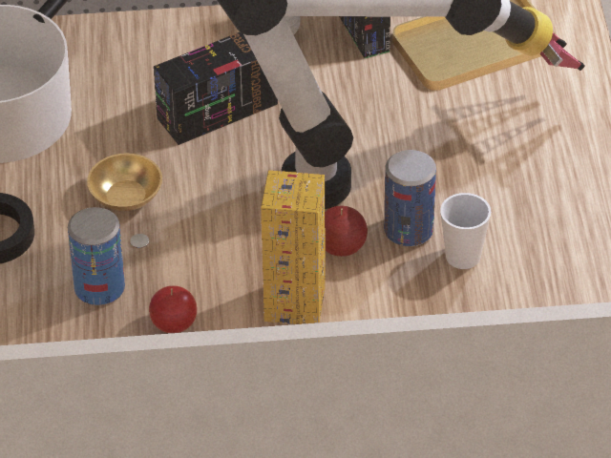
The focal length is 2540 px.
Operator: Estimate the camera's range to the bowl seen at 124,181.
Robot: Around 11.3 ft
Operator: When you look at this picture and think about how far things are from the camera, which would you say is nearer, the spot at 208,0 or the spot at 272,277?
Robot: The spot at 272,277
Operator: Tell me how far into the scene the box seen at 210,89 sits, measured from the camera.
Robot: Around 11.3 ft
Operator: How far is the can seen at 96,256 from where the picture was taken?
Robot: Around 10.5 ft
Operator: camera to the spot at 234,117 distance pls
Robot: Around 11.5 ft
